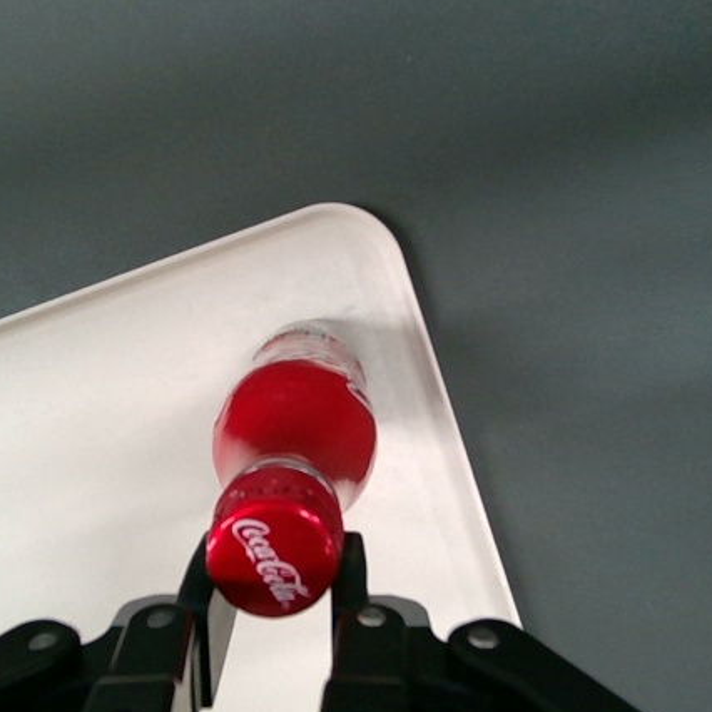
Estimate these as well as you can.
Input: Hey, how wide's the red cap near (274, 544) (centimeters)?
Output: 2.6
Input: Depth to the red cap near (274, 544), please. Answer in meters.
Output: 0.121
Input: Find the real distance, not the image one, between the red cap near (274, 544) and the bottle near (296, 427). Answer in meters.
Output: 0.048
